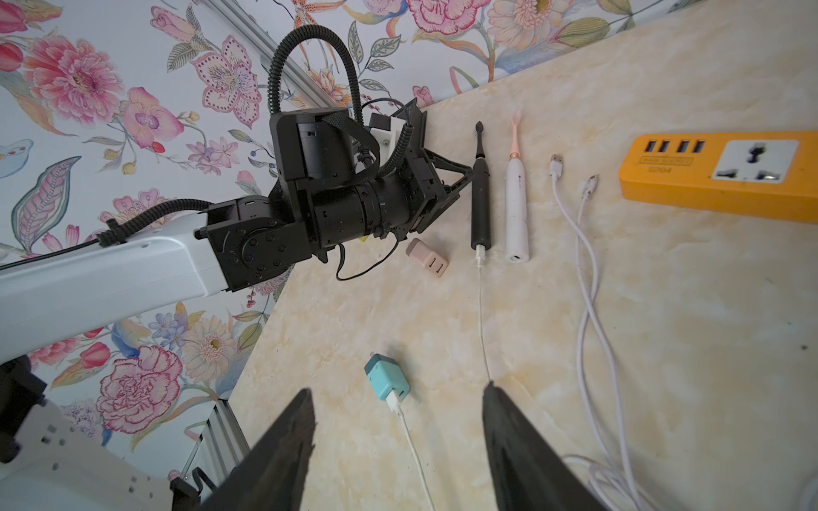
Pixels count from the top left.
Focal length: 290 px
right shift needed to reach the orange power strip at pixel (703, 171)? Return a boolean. True
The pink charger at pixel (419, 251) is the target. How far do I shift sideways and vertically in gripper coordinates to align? The alignment correction needed for the pink charger at pixel (419, 251) in the gripper's own frame is 2.3 cm to the right and 8.9 cm down.
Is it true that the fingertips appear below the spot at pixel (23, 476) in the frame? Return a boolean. False.
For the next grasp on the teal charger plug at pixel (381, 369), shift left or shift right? That's left.
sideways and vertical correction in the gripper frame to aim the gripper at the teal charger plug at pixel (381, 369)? Move the gripper 2.3 cm to the left and 18.4 cm down.
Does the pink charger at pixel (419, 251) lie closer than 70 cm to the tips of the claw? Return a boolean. True
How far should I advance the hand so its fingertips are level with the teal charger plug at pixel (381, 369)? It's 17.7 cm.
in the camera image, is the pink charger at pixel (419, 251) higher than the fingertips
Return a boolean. True.
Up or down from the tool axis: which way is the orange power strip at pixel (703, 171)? You'd move up.
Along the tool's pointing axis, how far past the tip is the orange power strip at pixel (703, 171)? I'd say 16.6 cm.
